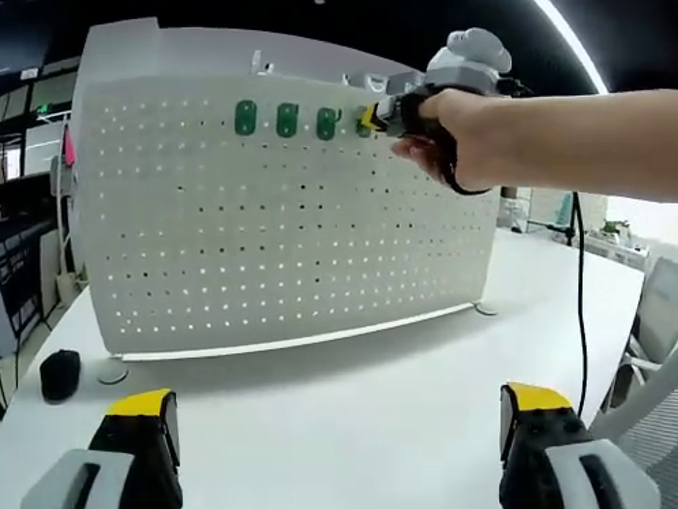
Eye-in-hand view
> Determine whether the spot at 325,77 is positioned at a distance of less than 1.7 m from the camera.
no
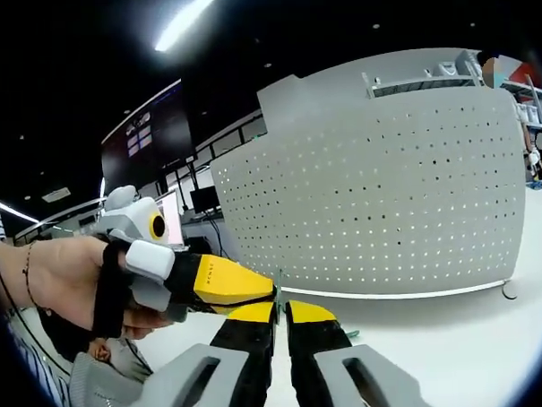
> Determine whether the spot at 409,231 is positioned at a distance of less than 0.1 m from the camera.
no
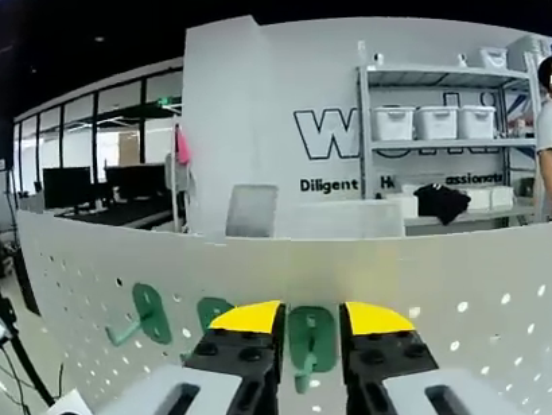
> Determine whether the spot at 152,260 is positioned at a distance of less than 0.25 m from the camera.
yes
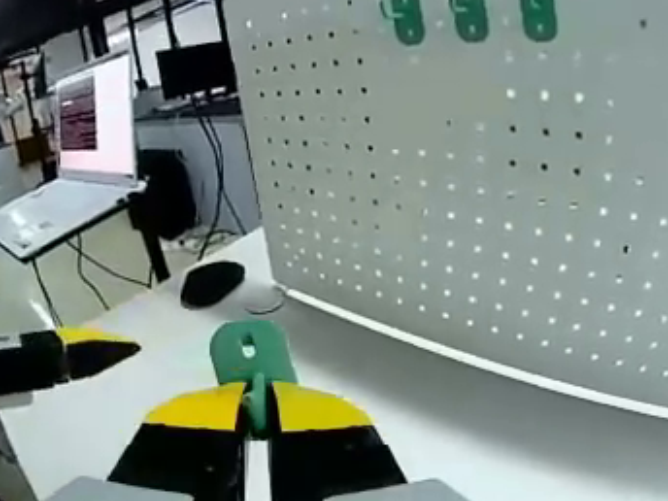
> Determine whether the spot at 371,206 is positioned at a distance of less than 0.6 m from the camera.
yes
